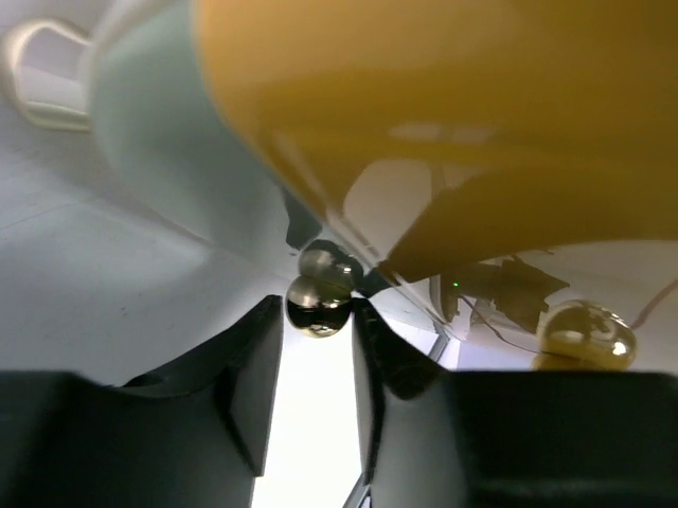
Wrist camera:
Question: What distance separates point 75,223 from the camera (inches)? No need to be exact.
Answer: roughly 5 inches

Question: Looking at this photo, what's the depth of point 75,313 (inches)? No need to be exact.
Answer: roughly 5 inches

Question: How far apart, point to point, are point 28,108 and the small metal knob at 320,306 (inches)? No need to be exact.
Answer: roughly 4 inches

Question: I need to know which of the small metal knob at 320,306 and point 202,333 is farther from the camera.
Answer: point 202,333

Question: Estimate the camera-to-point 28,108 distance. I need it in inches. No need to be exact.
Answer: roughly 4 inches

